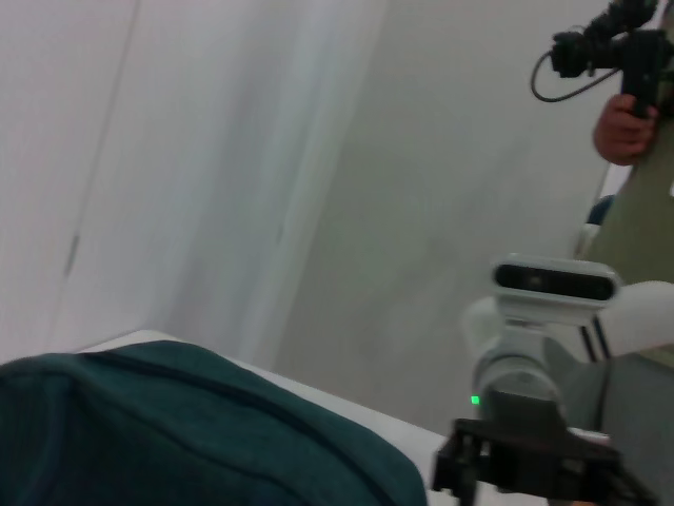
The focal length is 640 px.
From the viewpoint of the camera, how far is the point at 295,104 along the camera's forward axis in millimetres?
1169

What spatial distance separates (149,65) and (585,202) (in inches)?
51.72

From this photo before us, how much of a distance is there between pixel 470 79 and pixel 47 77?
1279 millimetres

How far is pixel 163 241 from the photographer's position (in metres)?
0.854

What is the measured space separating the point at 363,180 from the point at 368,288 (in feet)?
0.938

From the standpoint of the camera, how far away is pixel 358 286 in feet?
5.615

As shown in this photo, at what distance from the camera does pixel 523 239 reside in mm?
1685

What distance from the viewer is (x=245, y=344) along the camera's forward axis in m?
1.418

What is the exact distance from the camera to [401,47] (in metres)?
1.635

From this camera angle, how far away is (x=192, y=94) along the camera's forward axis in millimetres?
782

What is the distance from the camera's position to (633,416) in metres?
0.942

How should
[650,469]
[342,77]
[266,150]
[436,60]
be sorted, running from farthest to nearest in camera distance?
[436,60], [342,77], [266,150], [650,469]

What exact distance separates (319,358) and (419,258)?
1.253 ft

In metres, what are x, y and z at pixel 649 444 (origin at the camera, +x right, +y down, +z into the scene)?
(0.457, 0.270, 0.928)

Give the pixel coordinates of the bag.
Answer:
(189, 432)

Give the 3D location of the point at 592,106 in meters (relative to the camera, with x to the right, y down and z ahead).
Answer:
(0.659, -0.374, 1.628)

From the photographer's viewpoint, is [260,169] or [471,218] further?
[471,218]
